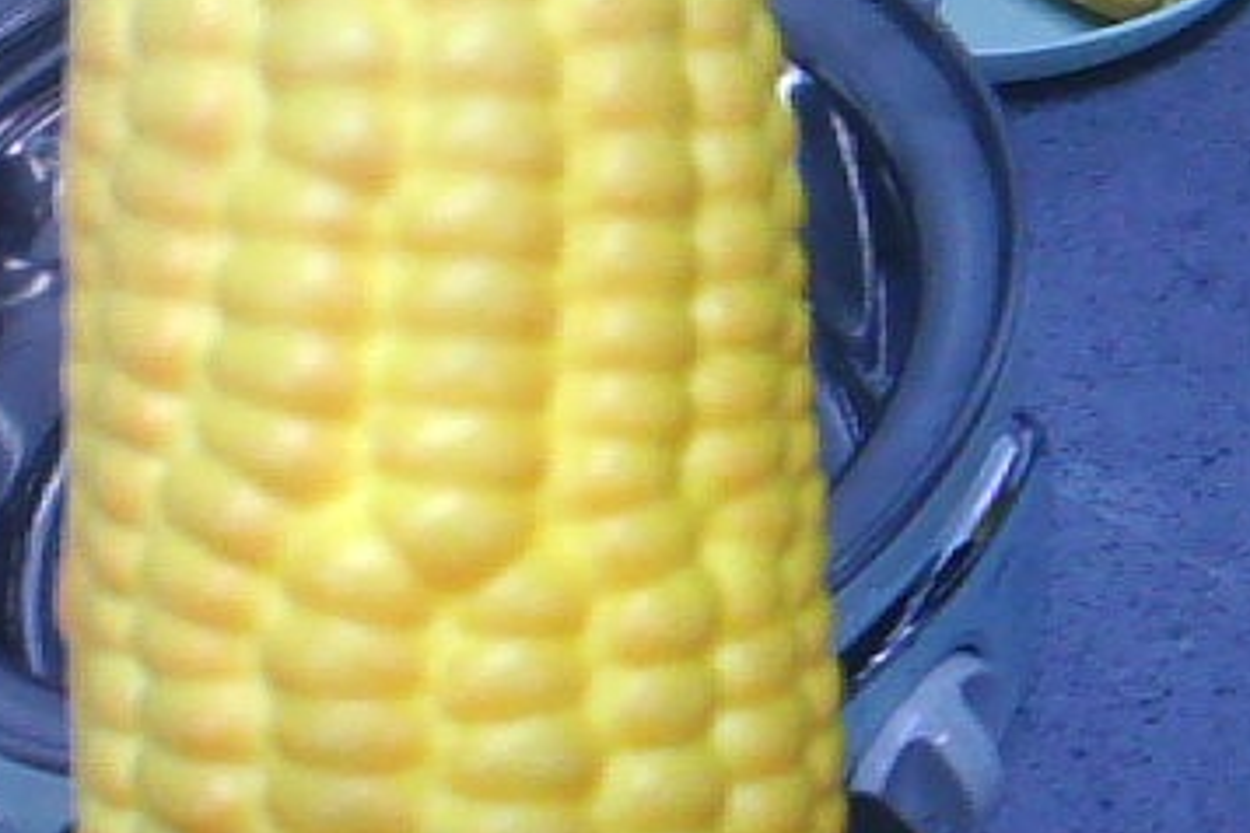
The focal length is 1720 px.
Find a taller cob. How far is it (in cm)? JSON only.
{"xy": [456, 736], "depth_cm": 8.7}
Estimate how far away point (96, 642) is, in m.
0.097
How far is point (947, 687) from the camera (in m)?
0.281
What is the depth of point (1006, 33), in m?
0.530
